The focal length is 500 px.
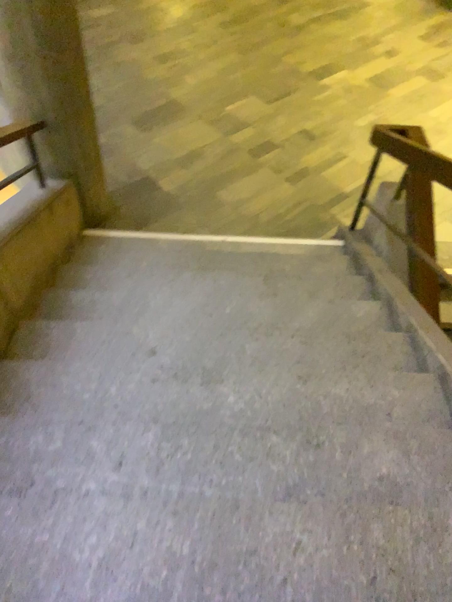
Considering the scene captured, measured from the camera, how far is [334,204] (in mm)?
4258

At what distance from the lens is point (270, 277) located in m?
3.20

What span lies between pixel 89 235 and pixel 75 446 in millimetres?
2242

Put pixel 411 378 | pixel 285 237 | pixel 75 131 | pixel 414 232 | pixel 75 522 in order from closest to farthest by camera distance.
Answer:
pixel 75 522 < pixel 411 378 < pixel 414 232 < pixel 75 131 < pixel 285 237

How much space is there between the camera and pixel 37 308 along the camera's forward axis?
2.69 metres

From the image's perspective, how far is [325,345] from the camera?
96.6 inches

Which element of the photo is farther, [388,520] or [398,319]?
[398,319]

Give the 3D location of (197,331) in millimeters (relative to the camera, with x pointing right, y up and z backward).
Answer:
(-139, -187, -2537)

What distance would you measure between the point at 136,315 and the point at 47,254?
741mm

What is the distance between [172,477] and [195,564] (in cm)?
34

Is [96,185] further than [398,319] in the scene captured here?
Yes

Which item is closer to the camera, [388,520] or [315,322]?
[388,520]

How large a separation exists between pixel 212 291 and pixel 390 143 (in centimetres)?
140

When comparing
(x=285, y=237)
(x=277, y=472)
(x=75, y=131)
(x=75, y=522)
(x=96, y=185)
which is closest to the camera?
(x=75, y=522)

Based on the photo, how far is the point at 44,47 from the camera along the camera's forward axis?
2711 mm

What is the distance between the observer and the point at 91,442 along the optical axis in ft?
5.85

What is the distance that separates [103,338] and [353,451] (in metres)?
1.30

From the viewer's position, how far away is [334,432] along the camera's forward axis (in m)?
1.90

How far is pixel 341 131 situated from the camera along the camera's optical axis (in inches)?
196

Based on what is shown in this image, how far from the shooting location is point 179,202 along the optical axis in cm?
419

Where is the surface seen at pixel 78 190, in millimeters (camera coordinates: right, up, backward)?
(-1027, 728, -3480)

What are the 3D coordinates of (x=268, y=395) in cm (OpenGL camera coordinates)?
(18, -42, -208)

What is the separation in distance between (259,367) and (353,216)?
2.13 meters
